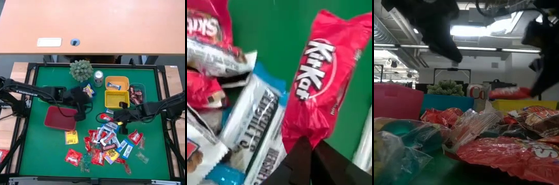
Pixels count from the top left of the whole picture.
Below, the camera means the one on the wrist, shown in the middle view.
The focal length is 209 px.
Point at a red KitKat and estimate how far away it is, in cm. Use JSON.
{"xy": [326, 70], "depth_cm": 10.4}
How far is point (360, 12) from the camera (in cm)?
20.6
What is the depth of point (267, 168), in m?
0.157
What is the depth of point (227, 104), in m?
0.165
